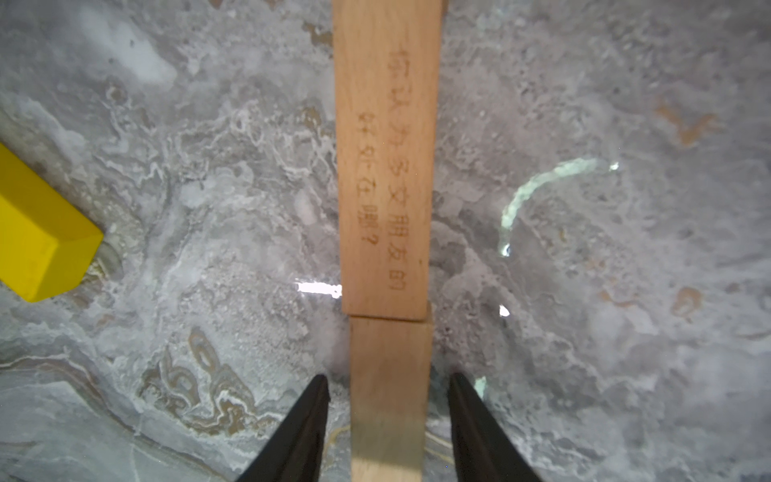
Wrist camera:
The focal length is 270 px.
Measured along the approach axis, the fingertips are short of the wooden block at pixel 386,32 by 1 centimetre.
The gripper's vertical error to the wooden block at pixel 386,32, expressed in its own frame, is 10 centimetres up.
